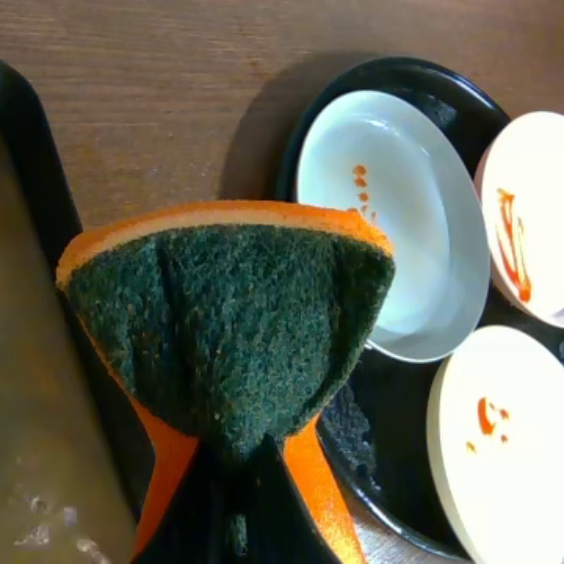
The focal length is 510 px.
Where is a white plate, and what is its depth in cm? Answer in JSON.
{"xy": [381, 163], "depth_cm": 36.7}
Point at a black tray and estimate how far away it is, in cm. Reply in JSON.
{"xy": [370, 428], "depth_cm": 31.7}
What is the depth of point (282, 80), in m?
0.343
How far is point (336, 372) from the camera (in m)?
0.089
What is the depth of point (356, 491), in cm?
28.8
